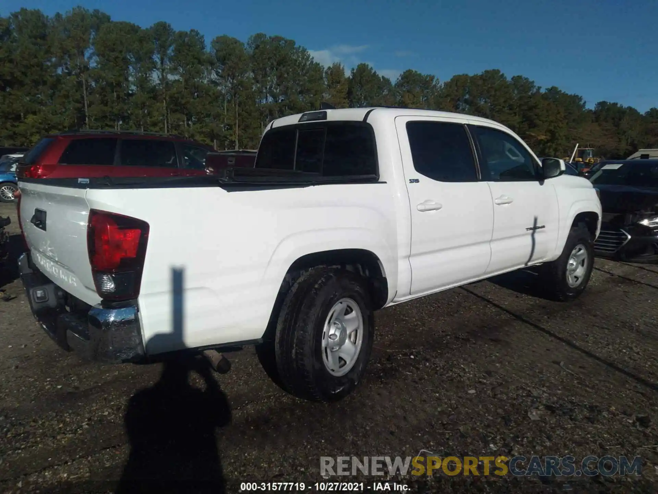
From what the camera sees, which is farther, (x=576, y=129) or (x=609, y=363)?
(x=576, y=129)

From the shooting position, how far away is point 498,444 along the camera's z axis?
2.85m

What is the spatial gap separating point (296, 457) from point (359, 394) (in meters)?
0.82

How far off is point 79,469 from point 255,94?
42.6 meters

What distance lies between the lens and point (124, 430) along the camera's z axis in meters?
2.92

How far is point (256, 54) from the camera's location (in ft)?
143

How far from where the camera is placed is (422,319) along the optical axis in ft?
16.2

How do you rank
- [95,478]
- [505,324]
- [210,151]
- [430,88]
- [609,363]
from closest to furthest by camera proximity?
[95,478], [609,363], [505,324], [210,151], [430,88]

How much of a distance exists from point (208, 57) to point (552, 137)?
42510 millimetres

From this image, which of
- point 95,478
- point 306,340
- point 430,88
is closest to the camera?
point 95,478

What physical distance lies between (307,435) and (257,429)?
31 cm

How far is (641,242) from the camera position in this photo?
7.20 meters

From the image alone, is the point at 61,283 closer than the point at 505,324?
Yes

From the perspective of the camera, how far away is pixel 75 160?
901 cm

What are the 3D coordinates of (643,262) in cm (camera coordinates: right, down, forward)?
(500, 24, 782)

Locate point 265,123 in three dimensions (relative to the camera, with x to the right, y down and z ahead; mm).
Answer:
(-5341, -10296, 41094)

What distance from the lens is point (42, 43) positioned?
38125 millimetres

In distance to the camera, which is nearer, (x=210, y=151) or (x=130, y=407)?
(x=130, y=407)

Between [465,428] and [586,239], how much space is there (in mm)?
3570

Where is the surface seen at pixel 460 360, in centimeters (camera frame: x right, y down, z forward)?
(106, 91, 395)

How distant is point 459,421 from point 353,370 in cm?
74

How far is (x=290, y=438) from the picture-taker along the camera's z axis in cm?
287

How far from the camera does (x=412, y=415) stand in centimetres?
313
